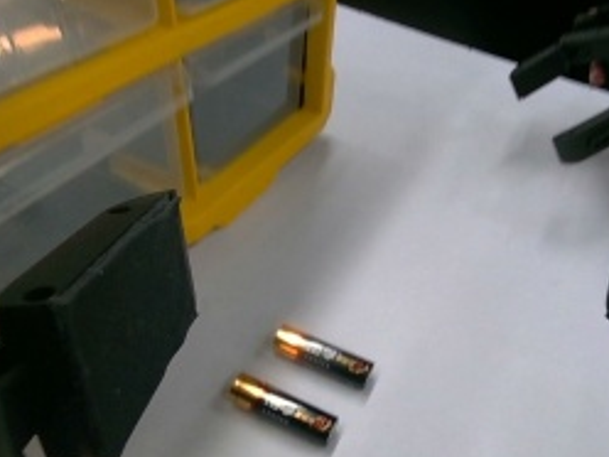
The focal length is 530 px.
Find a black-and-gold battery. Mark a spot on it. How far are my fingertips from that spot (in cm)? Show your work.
Where the fingertips would meet: at (393, 246), depth ≈ 10.8 cm
Black-and-gold battery: at (300, 347), depth ≈ 25.5 cm
Ahead = object depth - fingertip depth = 25.5 - 10.8 = 14.7 cm
Right of the fingertips ≈ -3.8 cm
Down from the fingertips ≈ 4.2 cm
Total distance = √(ahead² + right² + down²) = √(14.7² + (-3.8)² + 4.2²) = 15.8 cm
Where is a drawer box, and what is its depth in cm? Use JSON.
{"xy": [11, 207], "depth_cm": 18.0}
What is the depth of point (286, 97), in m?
0.349
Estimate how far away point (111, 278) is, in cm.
7.7
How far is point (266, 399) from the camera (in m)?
0.234
